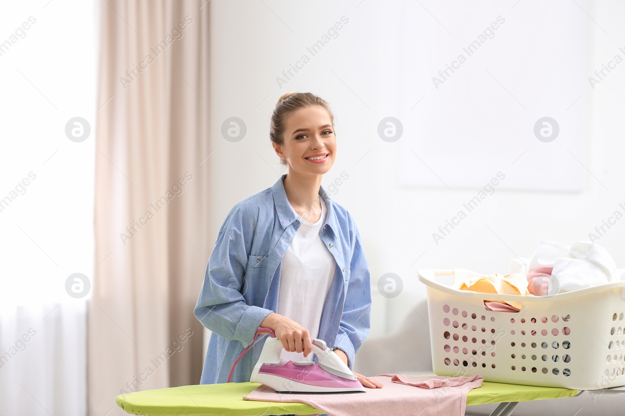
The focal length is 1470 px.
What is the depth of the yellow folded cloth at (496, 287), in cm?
386.9
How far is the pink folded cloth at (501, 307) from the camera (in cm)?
382.5
